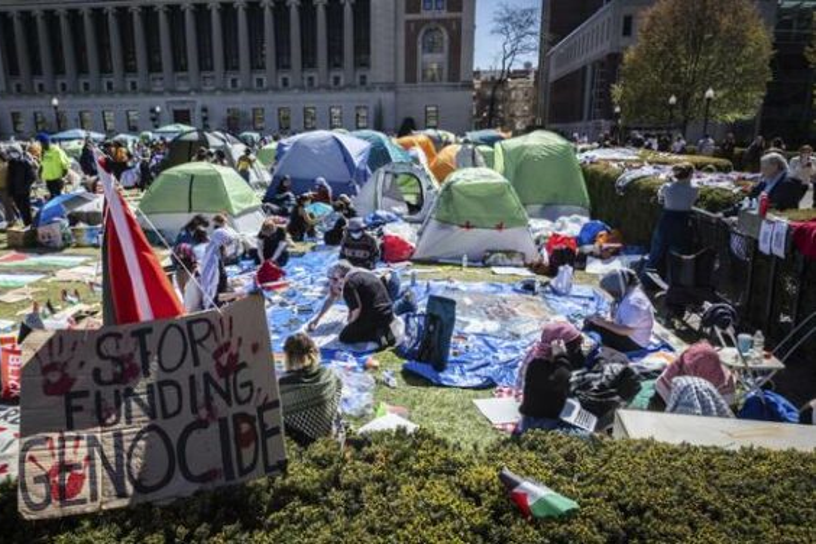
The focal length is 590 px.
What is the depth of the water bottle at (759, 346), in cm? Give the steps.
Endpoints: (758, 330), (758, 358)
Actual size ~ 26.8 cm
Apparent size = 358 - 330 = 28 px
Depth = focal length * actual size / apparent size = 590 * 26.8 / 28 = 564.7 cm
